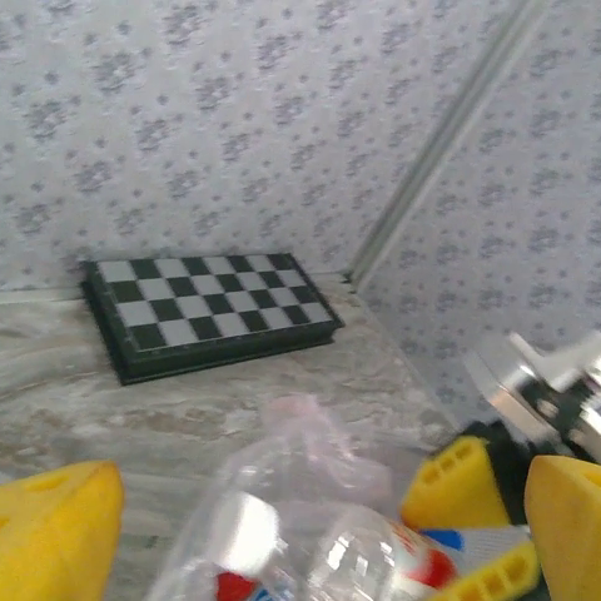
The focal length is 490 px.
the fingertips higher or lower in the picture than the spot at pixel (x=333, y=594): Higher
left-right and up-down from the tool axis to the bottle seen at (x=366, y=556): Right: 2 cm, then down: 14 cm
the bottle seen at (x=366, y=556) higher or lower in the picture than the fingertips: Lower
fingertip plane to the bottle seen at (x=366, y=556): 9 cm
